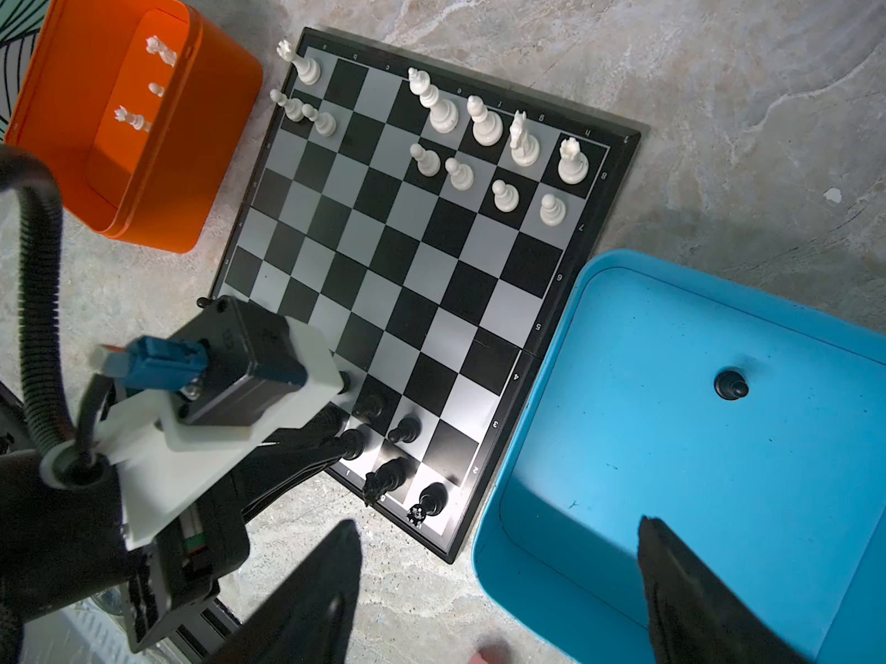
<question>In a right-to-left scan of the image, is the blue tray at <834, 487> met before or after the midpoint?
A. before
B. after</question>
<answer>A.</answer>
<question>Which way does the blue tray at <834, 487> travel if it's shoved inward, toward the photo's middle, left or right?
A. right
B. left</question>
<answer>B.</answer>
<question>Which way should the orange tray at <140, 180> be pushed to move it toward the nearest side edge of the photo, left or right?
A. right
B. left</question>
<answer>B.</answer>
